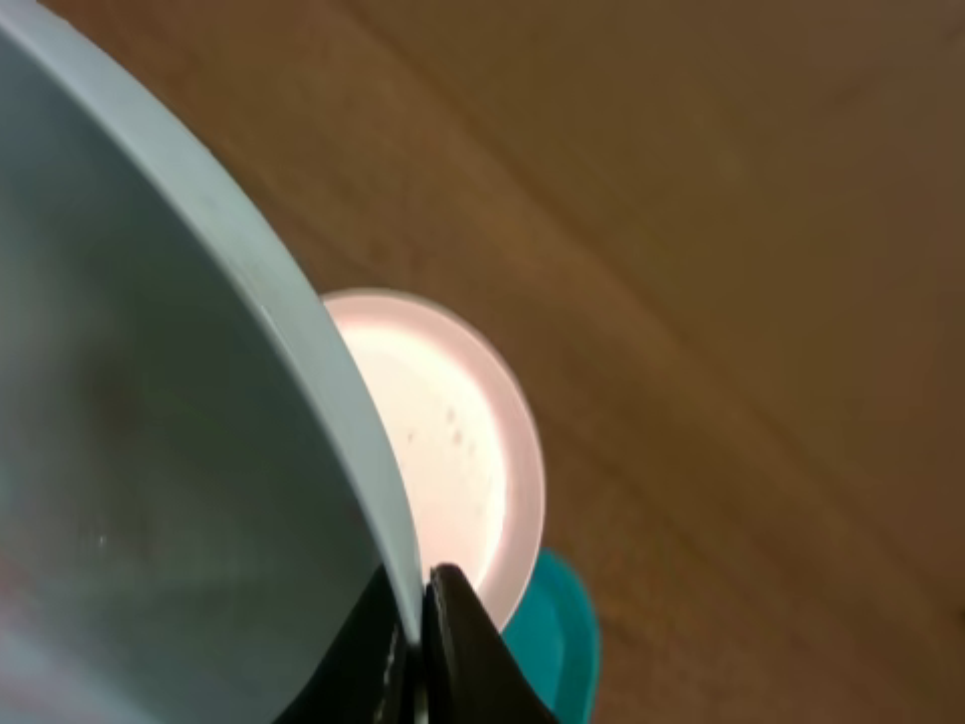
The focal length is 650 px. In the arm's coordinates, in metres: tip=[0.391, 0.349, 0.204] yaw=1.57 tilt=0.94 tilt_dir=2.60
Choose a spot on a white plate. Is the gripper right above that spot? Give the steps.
White plate: at (451, 403)
Going straight down, the gripper lands at: (114, 590)
Gap right in the image ≈ 0.136 m
Gap up in the image ≈ 0.089 m
Image right, in the arm's axes = (cos(yaw), sin(yaw)) = (cos(1.57), sin(1.57)) = (0.001, 1.000)
Image up, in the arm's axes = (-sin(yaw), cos(yaw)) = (-1.000, 0.001)
Move = gap right · image right + gap up · image up = 0.136 · (0.001, 1.000) + 0.089 · (-1.000, 0.001) = (-0.089, 0.136) m
Goal = tip + move = (0.391, 0.349) + (-0.089, 0.136) = (0.302, 0.485) m
Length of the move = √((-0.089)² + 0.136²) = 0.163 m
Lined up (within 0.02 m)? 0.163 ≥ 0.02, so no
